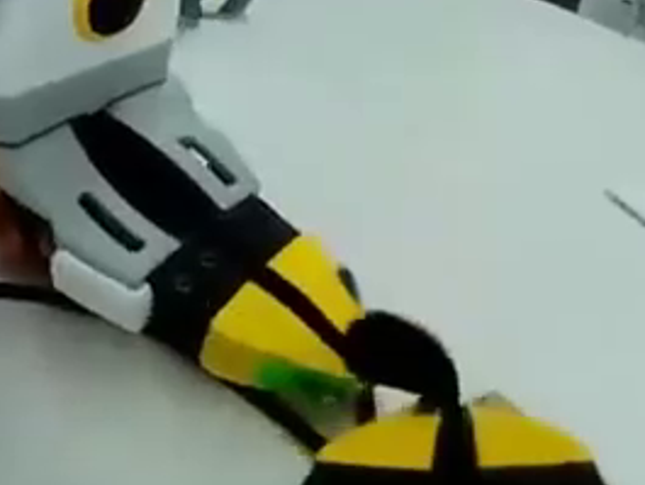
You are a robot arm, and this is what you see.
When you look at this photo, can you tell me which of the two, the spot at [237, 108] or the desk at [590, 344], is positioned farther away from the camera that took it?
The spot at [237, 108].

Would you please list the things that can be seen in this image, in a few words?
grey, black and yellow device, green patch, pale surface

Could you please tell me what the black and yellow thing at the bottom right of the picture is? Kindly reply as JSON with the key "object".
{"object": "rounded yellow part with black bands"}

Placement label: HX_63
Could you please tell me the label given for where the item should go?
The label given for the placement is HX_63.

Work out how far the spot at [580, 67] is from the camera's viewpoint.
54.3 cm.

Is the spot at [230, 452] in excess of 6 cm from the lens? Answer yes or no.
Yes.

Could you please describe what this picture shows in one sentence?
A blurry view shows a grey, black and yellow mechanical device over a pale, plain surface, with a patch of green near its yellow part.

What's the depth of the spot at [307, 113] in this frame?
34.2 cm.

